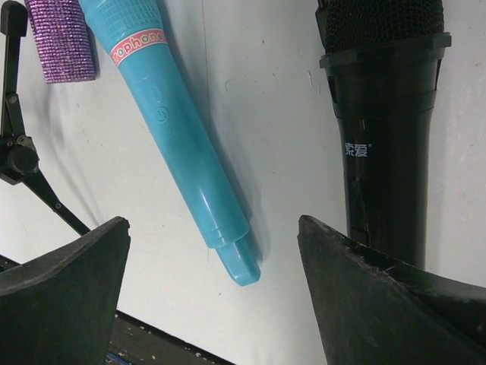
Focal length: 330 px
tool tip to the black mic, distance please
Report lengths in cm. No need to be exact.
10 cm.
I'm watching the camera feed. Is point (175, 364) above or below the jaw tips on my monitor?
Below.
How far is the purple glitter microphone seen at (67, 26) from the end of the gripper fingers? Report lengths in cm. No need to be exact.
19 cm.
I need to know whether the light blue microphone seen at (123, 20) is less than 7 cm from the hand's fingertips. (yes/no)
No.
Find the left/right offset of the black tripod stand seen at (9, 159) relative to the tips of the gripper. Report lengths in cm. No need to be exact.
17 cm left.
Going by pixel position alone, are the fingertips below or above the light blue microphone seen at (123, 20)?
Below.
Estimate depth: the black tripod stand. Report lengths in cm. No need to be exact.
27 cm.
